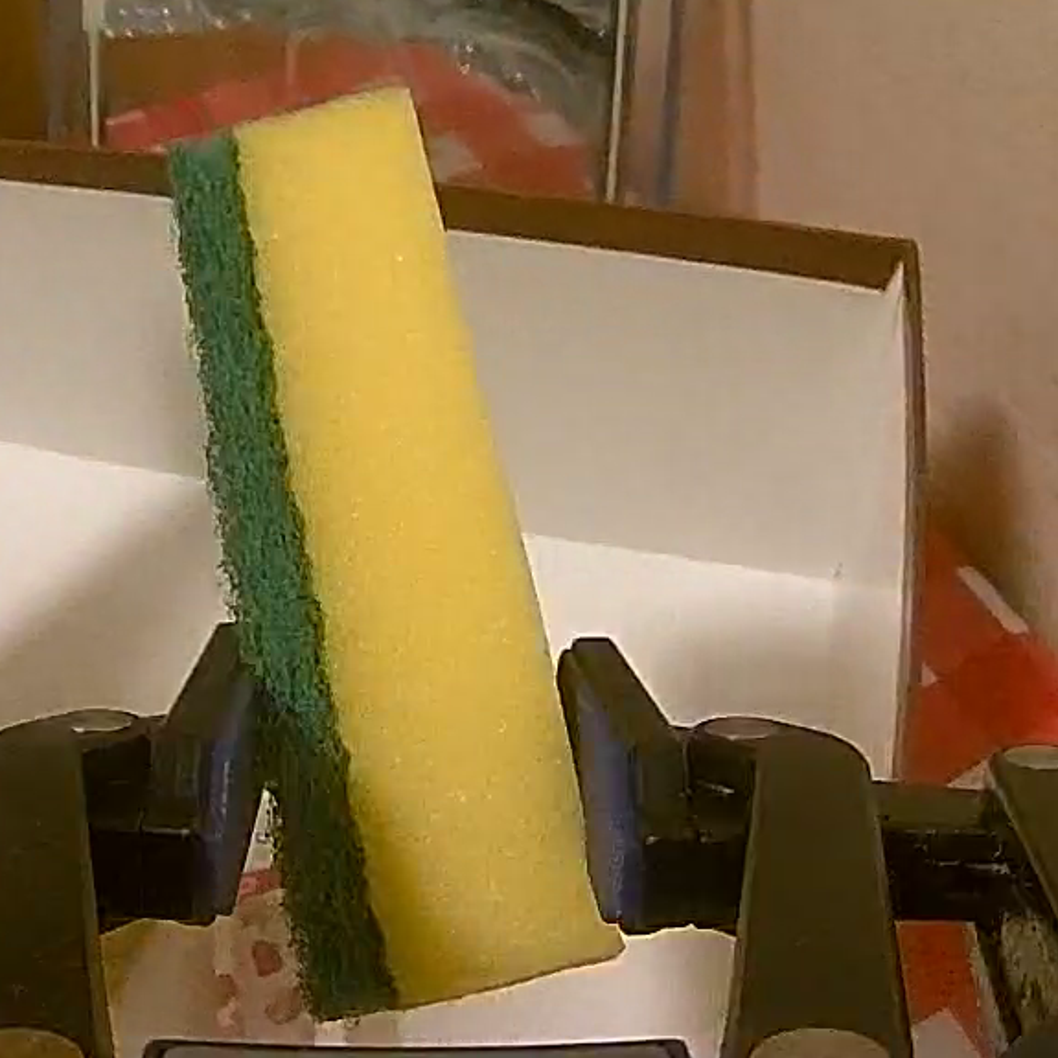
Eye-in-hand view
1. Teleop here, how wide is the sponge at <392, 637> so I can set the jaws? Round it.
3 cm
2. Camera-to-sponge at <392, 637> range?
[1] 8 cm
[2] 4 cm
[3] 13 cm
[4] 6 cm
3
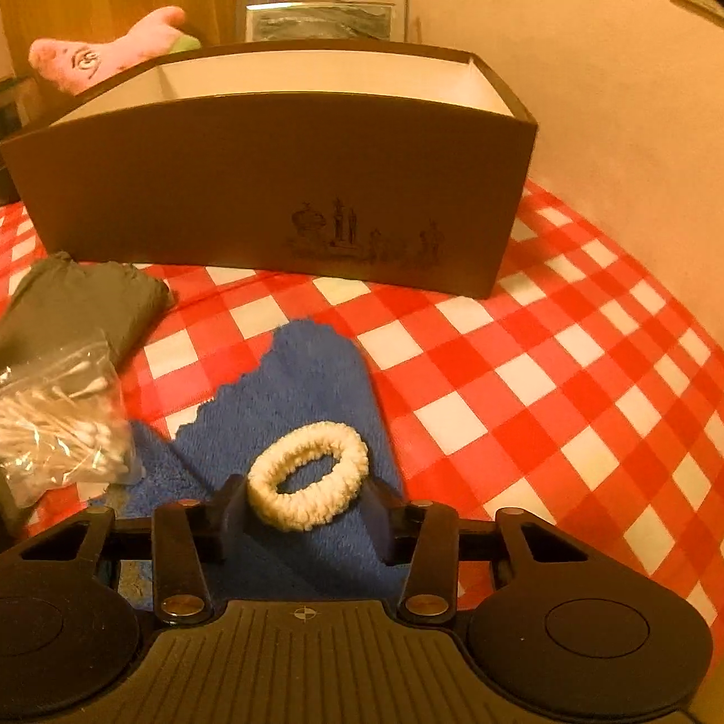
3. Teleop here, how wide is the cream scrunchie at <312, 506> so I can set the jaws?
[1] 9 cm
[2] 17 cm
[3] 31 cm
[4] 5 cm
4
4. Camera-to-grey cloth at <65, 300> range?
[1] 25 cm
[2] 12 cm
1
